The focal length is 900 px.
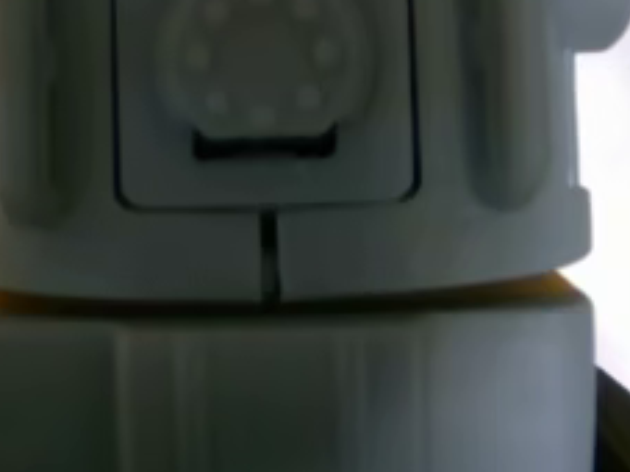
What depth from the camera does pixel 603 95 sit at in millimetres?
130

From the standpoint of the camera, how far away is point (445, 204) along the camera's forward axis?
0.06 metres

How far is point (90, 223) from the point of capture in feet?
0.20

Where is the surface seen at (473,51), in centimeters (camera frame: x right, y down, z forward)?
(1.1, -1.3, 6.4)

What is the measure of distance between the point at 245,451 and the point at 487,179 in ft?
0.08

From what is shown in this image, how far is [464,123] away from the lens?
2.52 inches

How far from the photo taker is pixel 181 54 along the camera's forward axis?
0.06 m

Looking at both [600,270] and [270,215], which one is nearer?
[270,215]

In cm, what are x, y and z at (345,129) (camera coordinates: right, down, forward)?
(0.2, -0.7, 6.3)

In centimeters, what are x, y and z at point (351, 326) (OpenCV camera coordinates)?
(0.2, 0.6, 6.2)

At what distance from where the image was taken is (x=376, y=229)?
0.06 metres

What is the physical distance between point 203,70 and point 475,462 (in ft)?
0.11

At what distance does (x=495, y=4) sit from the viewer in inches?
2.45

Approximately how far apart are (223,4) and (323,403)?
0.03 metres

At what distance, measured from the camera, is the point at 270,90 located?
0.06 meters

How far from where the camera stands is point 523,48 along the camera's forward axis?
62mm

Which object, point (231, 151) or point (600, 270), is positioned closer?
point (231, 151)

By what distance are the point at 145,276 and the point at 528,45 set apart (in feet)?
0.10

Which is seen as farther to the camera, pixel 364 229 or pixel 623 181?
pixel 623 181
